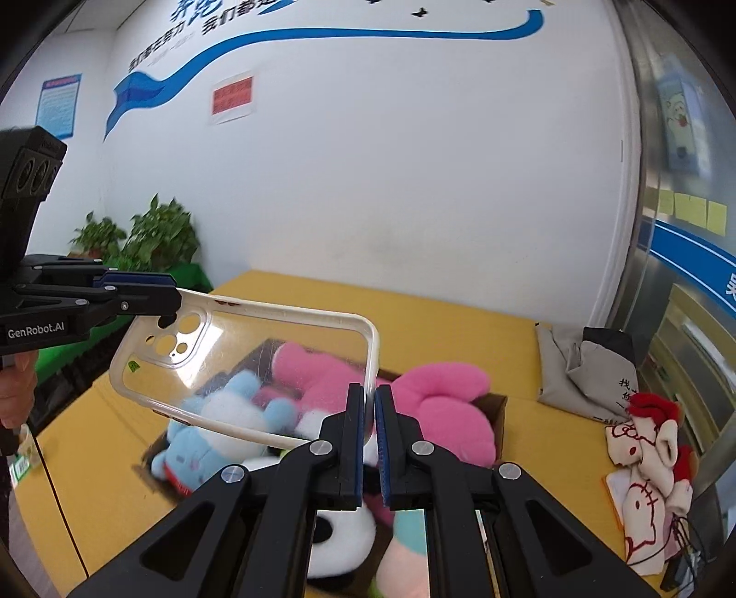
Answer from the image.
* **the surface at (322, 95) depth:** 69.8 cm
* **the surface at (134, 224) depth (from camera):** 96.6 cm
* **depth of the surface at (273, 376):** 13.8 cm
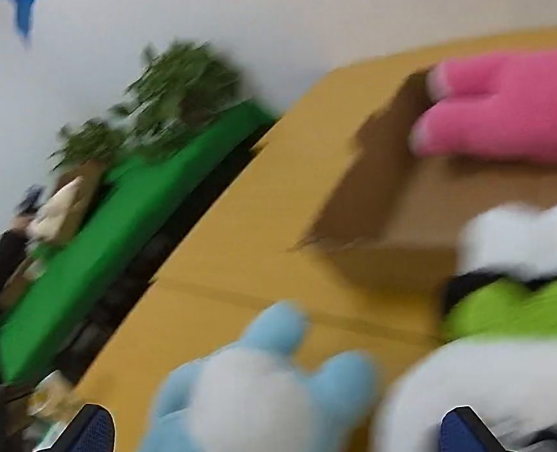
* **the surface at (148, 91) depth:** 126.3 cm
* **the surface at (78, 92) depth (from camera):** 193.9 cm
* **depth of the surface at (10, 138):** 187.9 cm
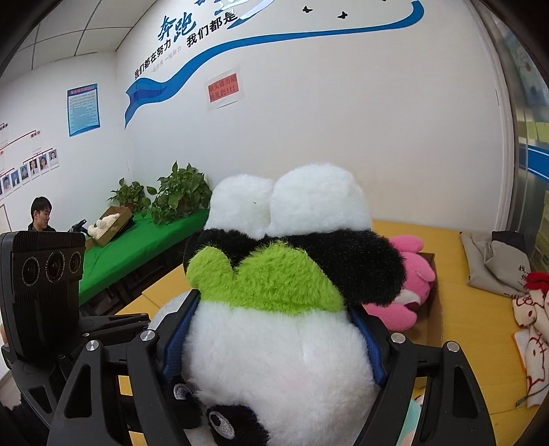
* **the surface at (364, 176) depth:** 82.1 cm
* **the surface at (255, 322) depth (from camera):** 7.9 cm
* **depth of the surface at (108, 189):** 174.5 cm
